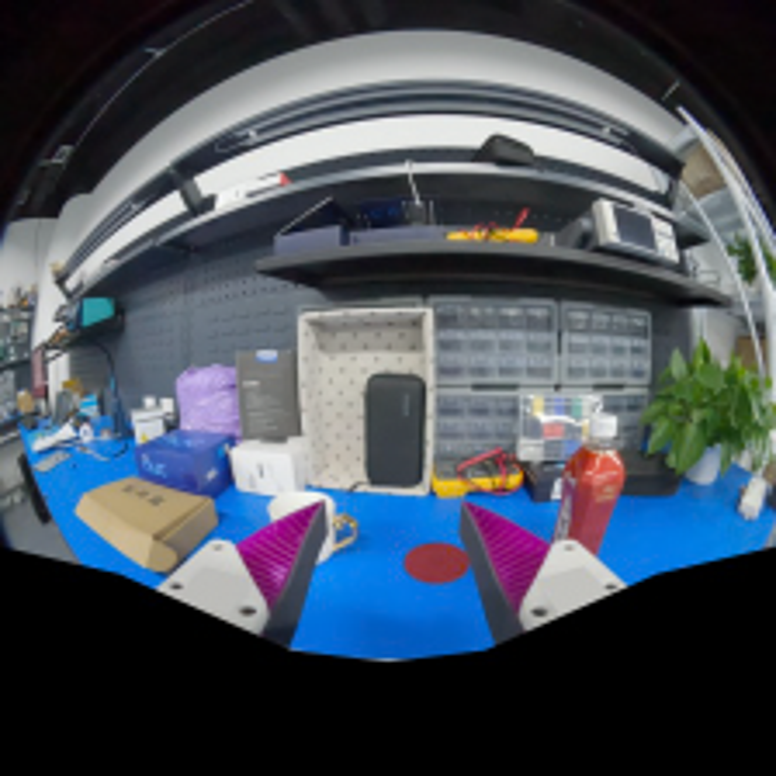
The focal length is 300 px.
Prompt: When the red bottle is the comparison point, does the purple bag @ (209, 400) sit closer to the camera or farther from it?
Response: farther

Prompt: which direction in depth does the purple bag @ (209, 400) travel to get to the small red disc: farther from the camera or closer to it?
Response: closer

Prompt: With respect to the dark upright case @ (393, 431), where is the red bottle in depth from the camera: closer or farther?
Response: closer

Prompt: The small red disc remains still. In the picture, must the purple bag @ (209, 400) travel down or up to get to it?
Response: down

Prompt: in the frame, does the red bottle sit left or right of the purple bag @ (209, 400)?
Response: right

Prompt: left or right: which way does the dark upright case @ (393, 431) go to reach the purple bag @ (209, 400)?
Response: left

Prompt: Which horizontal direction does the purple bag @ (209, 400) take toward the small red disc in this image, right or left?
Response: right

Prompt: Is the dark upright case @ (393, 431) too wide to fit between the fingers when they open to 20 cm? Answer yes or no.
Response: no

